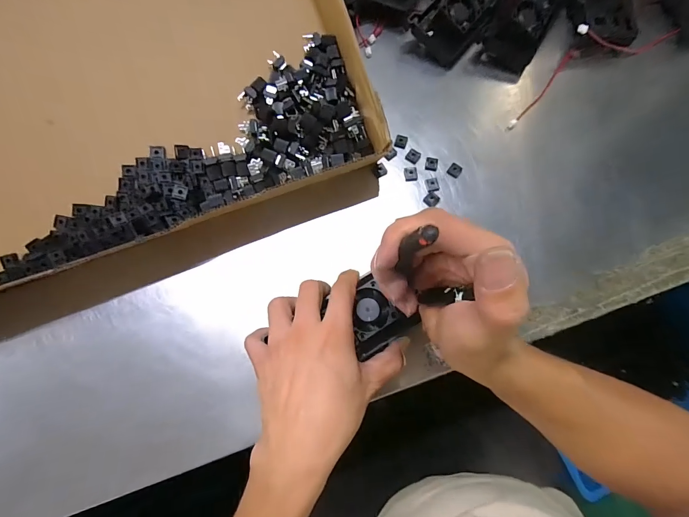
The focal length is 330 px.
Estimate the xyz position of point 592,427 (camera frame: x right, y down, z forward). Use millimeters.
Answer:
(183, 124, 246)

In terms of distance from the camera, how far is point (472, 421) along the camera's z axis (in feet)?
1.525

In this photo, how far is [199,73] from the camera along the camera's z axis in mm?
556

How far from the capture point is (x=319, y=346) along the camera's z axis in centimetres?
23.5

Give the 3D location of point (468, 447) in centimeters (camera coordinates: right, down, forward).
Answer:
(17.0, 25.9, 45.8)

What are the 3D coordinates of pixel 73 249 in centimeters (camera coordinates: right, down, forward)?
(-26.0, -0.8, 32.0)

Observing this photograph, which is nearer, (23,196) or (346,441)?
(346,441)

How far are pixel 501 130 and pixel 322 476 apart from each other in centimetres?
37.2

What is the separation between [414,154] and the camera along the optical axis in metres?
0.364

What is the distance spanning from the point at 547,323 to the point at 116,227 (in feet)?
1.397

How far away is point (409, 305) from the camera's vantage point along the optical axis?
212 mm

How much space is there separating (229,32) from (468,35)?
0.415 meters

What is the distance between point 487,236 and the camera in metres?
0.183

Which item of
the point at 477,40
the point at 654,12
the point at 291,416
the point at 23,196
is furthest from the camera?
the point at 654,12

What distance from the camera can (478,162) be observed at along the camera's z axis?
0.367 meters

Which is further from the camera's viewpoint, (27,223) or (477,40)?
(477,40)

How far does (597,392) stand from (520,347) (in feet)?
0.277

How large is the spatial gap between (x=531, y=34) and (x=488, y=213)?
21.8 cm

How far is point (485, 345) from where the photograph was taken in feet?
0.526

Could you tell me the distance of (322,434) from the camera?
214mm

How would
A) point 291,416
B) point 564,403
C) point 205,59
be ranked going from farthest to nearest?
point 205,59
point 564,403
point 291,416

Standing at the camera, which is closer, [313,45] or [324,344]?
[324,344]

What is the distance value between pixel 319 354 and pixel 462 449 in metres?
0.347
